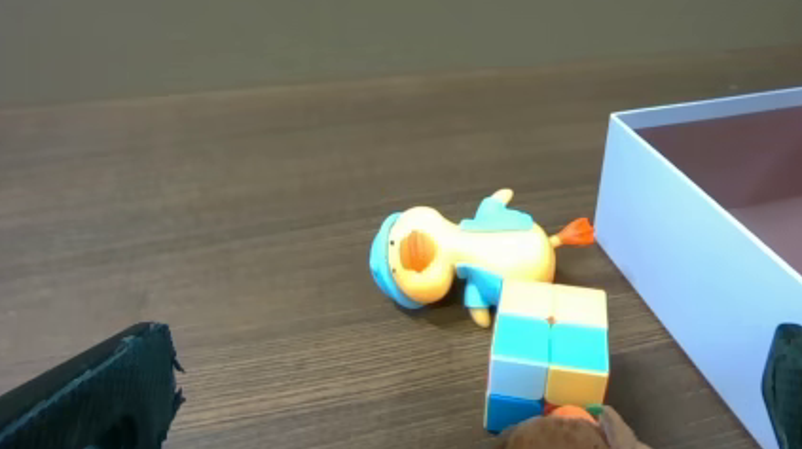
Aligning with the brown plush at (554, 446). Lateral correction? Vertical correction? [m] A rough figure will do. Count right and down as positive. +0.03, +0.11
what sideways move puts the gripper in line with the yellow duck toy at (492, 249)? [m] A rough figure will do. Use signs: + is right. +0.01
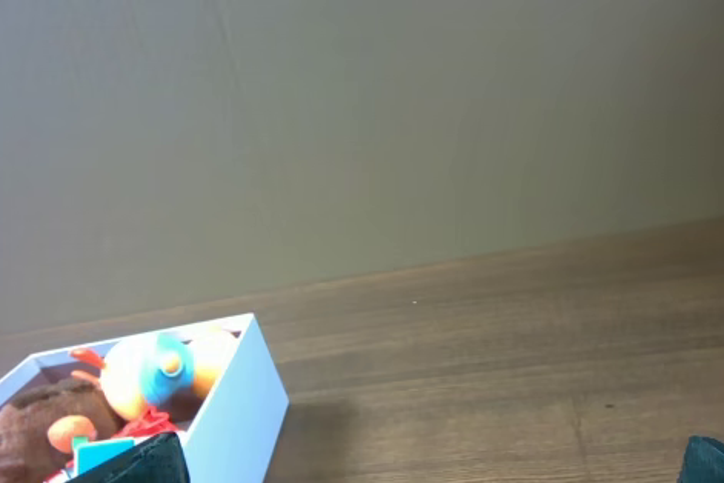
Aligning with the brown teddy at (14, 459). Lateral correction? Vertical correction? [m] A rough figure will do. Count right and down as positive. -0.25, +0.15
